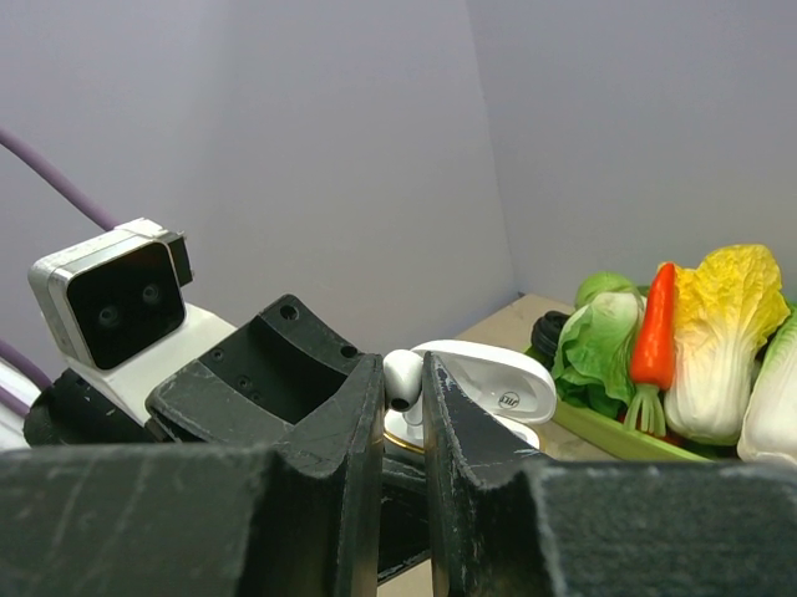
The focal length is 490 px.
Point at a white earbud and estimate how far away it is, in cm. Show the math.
Pixel: (400, 373)
Edge pixels: (403, 350), (403, 412)
Span in pixels = 412 − 350 = 62 px
Physical span ≈ 1.9 cm
Distance from the camera = focal length × physical span / span in pixels = 490 × 1.9 / 62 = 15.0 cm
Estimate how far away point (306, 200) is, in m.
0.755
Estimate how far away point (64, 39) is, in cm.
56.0
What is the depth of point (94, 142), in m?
0.598
